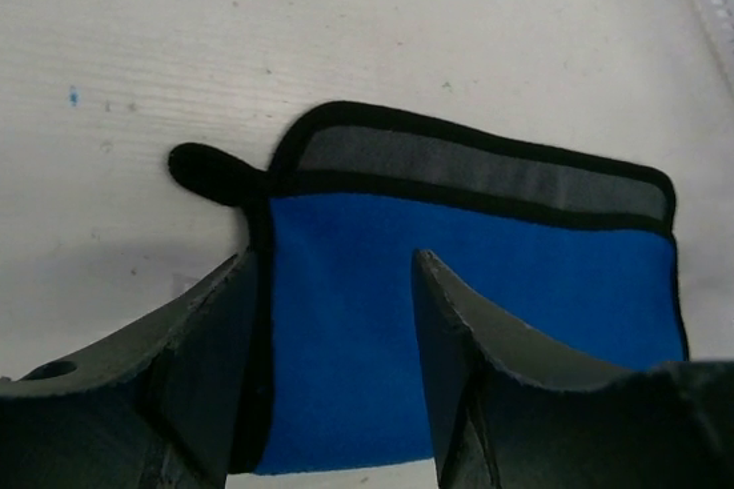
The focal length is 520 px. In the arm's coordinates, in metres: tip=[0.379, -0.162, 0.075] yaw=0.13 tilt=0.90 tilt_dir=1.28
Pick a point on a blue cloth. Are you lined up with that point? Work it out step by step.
Blue cloth: at (590, 288)
Spot straight below the gripper: (265, 229)
Offset right in the image ≈ 0.196 m
Offset up in the image ≈ -0.049 m
Image right, in the arm's axes = (cos(yaw), sin(yaw)) = (cos(0.13), sin(0.13)) = (0.992, 0.130)
Image up, in the arm's axes = (-sin(yaw), cos(yaw)) = (-0.130, 0.992)
Move = offset right * image right + offset up * image up = 0.196 * (0.992, 0.130) + (-0.049) * (-0.130, 0.992) = (0.201, -0.023) m
New position = tip + move = (0.379, -0.162) + (0.201, -0.023) = (0.580, -0.185) m
Length of the move = sqrt(0.201^2 + (-0.023)^2) = 0.202 m
Lined up (within 0.02 m)? 0.202 >= 0.02, so no
